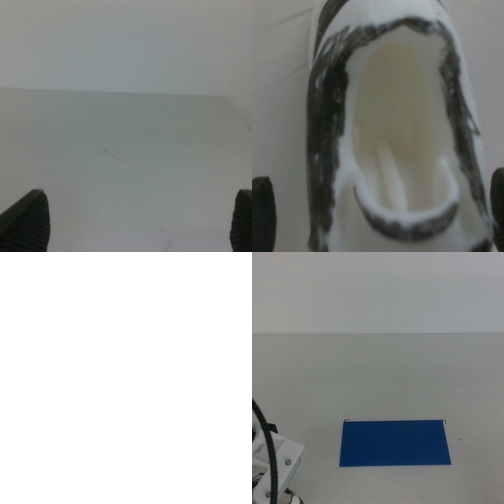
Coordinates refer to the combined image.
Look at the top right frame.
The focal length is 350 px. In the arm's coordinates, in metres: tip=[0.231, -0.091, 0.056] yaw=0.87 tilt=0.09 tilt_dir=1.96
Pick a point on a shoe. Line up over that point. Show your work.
Shoe: at (394, 119)
Spot straight below the gripper: (385, 203)
Error right in the picture ≈ 0.005 m
Error up in the picture ≈ 0.024 m
Picture right, in the arm's axes = (cos(yaw), sin(yaw)) = (cos(0.87), sin(0.87)) = (0.645, 0.764)
Picture up, in the arm's axes = (-sin(yaw), cos(yaw)) = (-0.764, 0.645)
Move = error right · picture right + error up · picture up = 0.005 · (0.645, 0.764) + 0.024 · (-0.764, 0.645) = (-0.015, 0.019) m
Goal = tip + move = (0.231, -0.091) + (-0.015, 0.019) = (0.216, -0.072) m
Length of the move = √((-0.015)² + 0.019²) = 0.024 m
Lined up before moving (within 0.02 m)? 0.024 ≥ 0.02, so no
